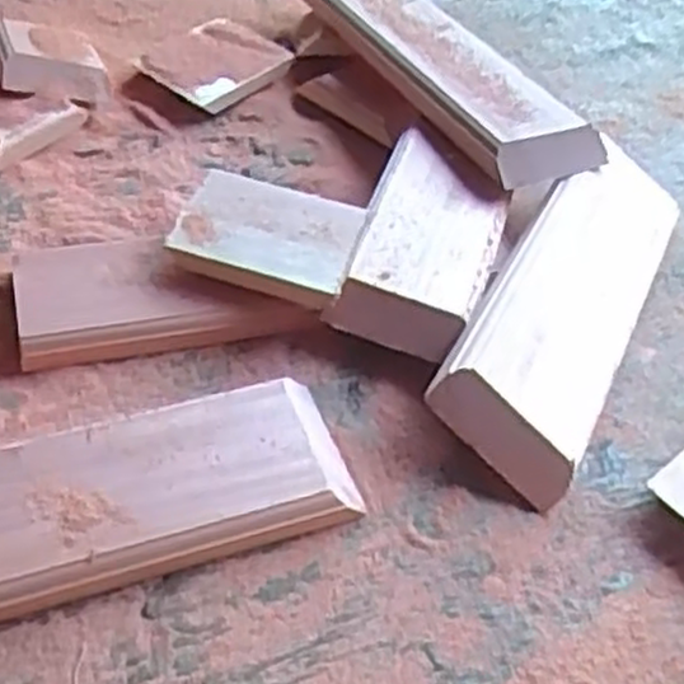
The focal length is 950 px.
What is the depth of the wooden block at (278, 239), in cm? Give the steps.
Edges: (181, 209), (348, 262)
Physical span ≈ 14.1 cm
Apparent span = √((348 - 181)² + (262 - 209)²) = 175 px
Distance from the camera = focal length × physical span / apparent span = 950 × 14.1 / 175 = 76.5 cm
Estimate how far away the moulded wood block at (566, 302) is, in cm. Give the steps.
Edges: (655, 180), (482, 458)
Physical span ≈ 25.7 cm
Apparent span = √((655 - 482)² + (458 - 180)²) = 327 px
Distance from the camera = focal length × physical span / apparent span = 950 × 25.7 / 327 = 74.7 cm
